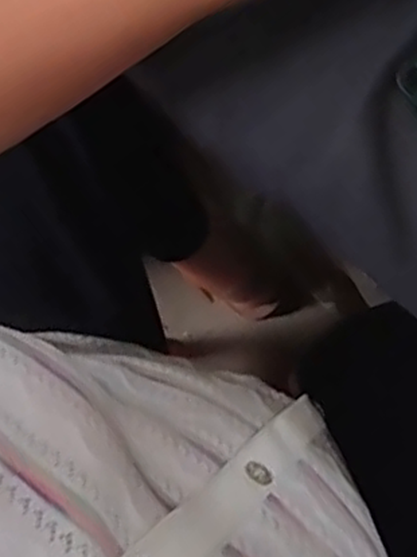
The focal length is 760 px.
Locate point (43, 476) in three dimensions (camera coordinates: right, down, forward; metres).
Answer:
(-0.050, 0.059, 0.254)

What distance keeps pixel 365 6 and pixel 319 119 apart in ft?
0.206

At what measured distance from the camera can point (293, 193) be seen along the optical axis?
35.5 centimetres

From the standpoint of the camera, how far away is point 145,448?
0.312 meters

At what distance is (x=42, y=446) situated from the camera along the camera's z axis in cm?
26.3

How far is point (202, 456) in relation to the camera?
1.071 ft

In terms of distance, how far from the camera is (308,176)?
0.352m

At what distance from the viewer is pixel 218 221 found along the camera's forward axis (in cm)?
71.7

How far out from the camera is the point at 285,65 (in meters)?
0.357

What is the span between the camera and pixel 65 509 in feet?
0.818

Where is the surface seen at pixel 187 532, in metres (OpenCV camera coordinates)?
(-0.006, 0.082, 0.276)

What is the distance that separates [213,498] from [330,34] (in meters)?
0.213

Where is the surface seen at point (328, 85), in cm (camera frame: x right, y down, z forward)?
(5.8, -9.3, 35.2)

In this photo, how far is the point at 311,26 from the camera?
35.5 cm
